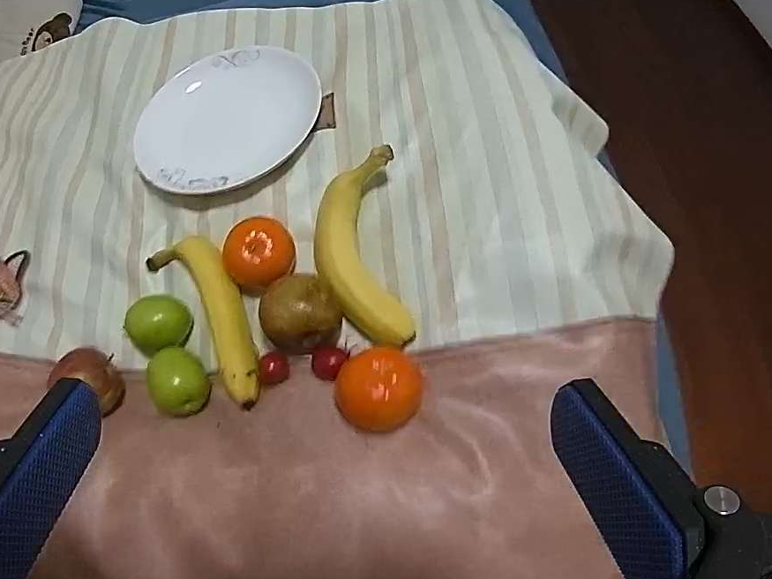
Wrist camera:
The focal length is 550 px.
Depth estimate for the banana at pixel <223, 305>, please. A rough figure will do.
Answer: 45 centimeters
how wide the white plate is? A rough figure will do.
Answer: 21 centimeters
Any idea how far the white plate at pixel <238, 110> is from the banana at pixel <223, 305>? A rough figure will do.
Answer: 22 centimeters
Out of the striped cloth and the white plate, which is closer in?
Answer: The striped cloth
